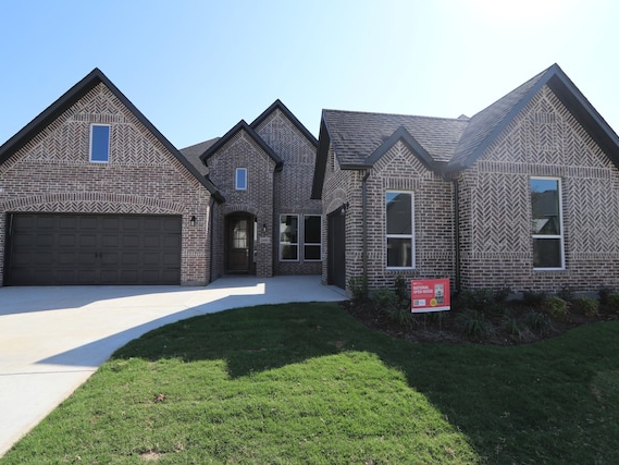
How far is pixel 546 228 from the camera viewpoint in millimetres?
8380

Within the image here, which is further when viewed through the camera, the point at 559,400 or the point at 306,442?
the point at 559,400

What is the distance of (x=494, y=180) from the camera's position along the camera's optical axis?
26.9ft

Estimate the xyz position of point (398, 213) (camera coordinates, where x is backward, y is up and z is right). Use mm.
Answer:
(-8698, 493, 2391)

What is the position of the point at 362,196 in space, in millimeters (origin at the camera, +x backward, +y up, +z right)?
(-8427, 925, 1385)

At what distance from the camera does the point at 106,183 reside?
37.1 ft

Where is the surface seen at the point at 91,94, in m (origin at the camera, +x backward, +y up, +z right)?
(-11.45, 4.73, -7.44)

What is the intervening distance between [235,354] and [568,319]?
263 inches

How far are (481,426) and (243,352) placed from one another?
2.97 meters

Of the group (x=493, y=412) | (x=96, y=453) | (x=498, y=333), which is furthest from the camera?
(x=498, y=333)

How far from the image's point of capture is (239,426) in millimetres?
2866

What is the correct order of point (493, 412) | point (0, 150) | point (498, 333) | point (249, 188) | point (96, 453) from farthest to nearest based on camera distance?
point (249, 188) → point (0, 150) → point (498, 333) → point (493, 412) → point (96, 453)

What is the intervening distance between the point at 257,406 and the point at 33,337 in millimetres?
4607

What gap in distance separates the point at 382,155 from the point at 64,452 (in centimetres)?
787

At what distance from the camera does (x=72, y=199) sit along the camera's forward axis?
36.6 feet

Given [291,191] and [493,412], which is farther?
[291,191]

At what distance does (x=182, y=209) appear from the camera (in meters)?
11.5

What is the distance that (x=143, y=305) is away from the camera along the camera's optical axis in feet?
26.1

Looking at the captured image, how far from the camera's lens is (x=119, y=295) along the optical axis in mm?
9314

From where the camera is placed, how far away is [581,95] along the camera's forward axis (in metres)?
8.28

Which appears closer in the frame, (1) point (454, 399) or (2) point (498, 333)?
(1) point (454, 399)

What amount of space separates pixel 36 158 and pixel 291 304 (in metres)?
10.3

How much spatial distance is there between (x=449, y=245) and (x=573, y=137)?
4428 mm
